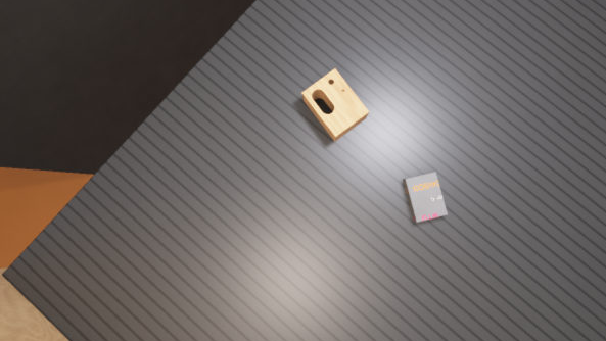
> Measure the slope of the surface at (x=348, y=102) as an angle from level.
0 degrees
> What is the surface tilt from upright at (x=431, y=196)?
90 degrees
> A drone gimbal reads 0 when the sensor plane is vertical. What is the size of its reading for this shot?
85 degrees
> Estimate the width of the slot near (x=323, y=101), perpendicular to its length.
1.9 cm
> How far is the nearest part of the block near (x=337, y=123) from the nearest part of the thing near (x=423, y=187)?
10.8 cm
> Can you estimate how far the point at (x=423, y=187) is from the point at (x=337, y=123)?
16.0 cm
